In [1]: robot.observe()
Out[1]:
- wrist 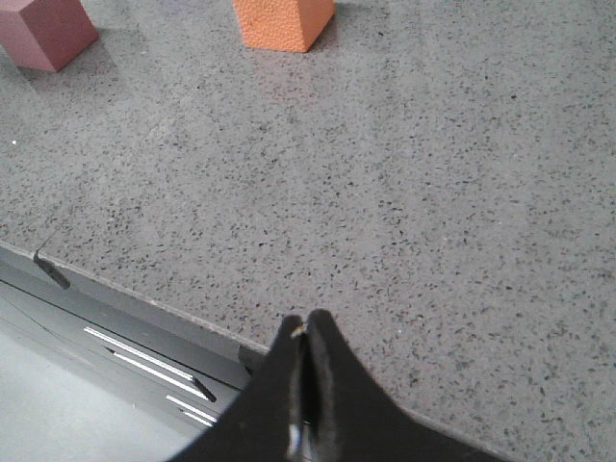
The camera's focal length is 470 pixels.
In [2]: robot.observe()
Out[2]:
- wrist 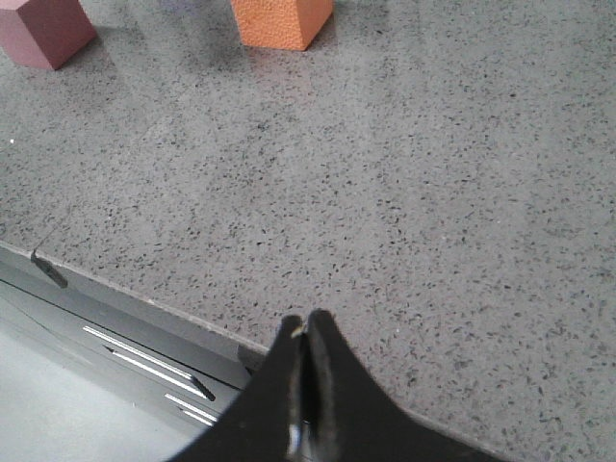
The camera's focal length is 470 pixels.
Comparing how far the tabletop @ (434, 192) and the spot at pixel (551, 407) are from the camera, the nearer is the spot at pixel (551, 407).
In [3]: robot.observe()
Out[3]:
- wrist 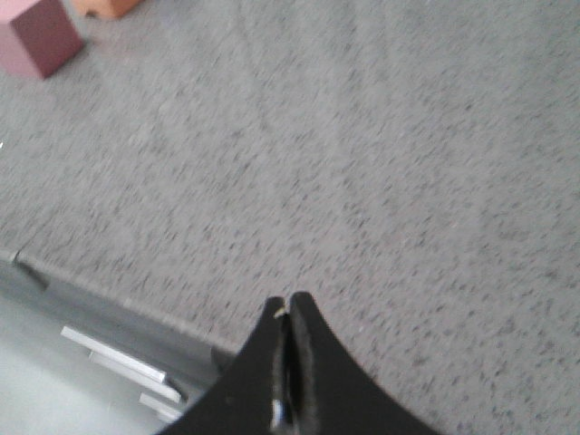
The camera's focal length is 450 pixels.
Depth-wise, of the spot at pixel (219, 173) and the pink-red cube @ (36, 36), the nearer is the spot at pixel (219, 173).
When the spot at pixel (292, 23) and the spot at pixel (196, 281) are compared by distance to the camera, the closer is the spot at pixel (196, 281).
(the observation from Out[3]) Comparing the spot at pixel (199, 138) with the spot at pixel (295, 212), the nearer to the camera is the spot at pixel (295, 212).
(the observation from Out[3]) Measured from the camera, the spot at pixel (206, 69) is 406 mm away.
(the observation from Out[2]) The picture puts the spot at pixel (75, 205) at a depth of 318 mm.
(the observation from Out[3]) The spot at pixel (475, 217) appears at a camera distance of 257 mm.
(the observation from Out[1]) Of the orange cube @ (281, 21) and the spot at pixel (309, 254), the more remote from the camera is the orange cube @ (281, 21).
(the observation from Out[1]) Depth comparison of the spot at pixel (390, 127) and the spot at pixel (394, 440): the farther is the spot at pixel (390, 127).
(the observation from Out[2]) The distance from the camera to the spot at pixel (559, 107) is 299 mm.
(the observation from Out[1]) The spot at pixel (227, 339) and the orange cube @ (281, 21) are 254 mm apart.
